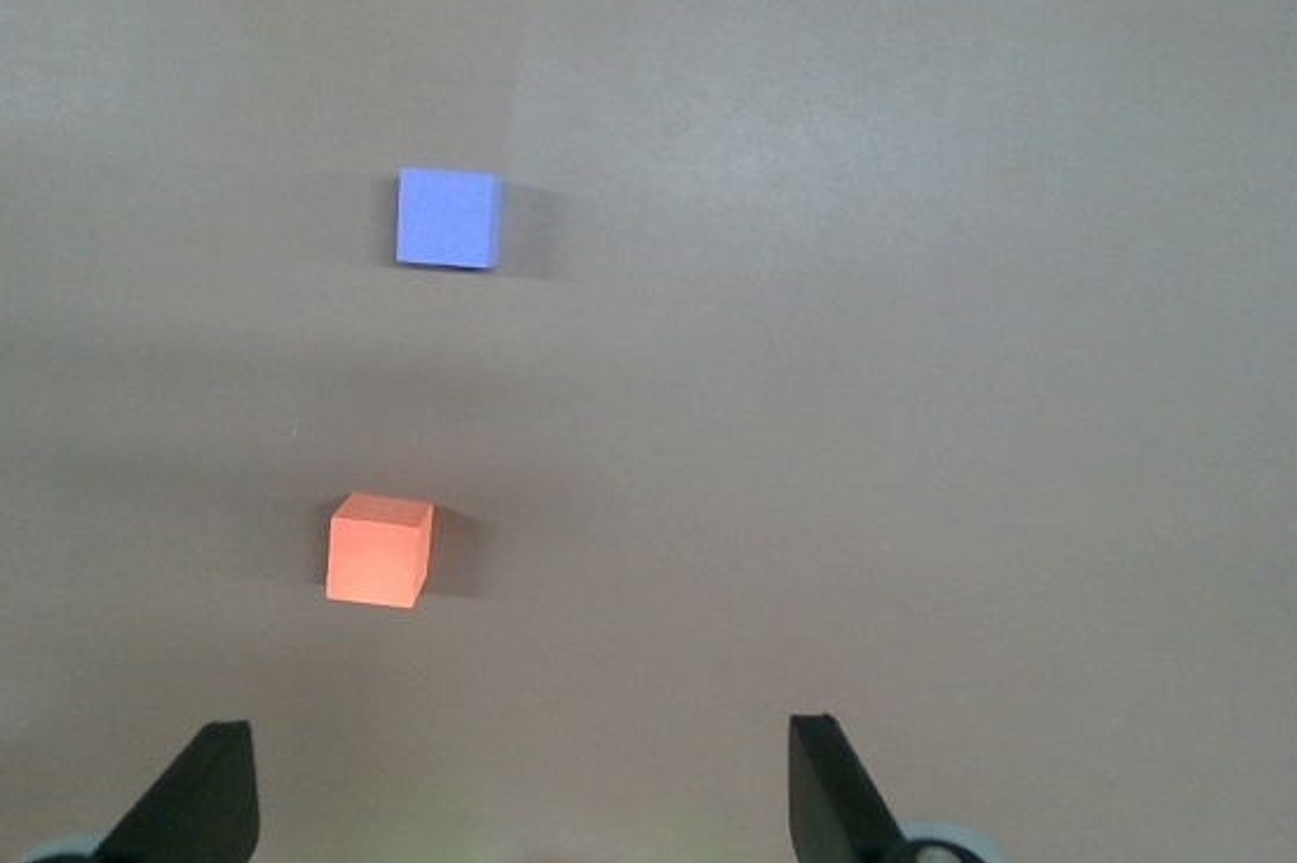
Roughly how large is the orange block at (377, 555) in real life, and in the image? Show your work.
Real size: about 7.5 cm
Opposite edges: (372, 604), (384, 499)
Size in the image = sqrt((384 - 372)^2 + (604 - 499)^2) = 106 px
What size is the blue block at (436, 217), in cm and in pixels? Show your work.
Real size: about 6.4 cm
Opposite edges: (400, 216), (498, 221)
Size in the image = sqrt((498 - 400)^2 + (221 - 216)^2) = 98 px
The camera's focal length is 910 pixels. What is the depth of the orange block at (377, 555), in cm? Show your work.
Depth = focal length * real size / size in the image = 910 * 7.5 / 106 = 64.4 cm
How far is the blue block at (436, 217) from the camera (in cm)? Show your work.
Depth = focal length * real size / size in the image = 910 * 6.4 / 98 = 59.4 cm
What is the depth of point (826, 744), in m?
0.135
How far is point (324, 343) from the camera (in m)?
0.663
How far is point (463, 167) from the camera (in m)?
0.636
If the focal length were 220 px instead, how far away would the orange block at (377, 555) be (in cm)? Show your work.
Depth = focal length * real size / size in the image = 220 * 7.5 / 106 = 15.6 cm
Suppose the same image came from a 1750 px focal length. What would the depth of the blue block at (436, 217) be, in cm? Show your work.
Depth = focal length * real size / size in the image = 1750 * 6.4 / 98 = 114.3 cm
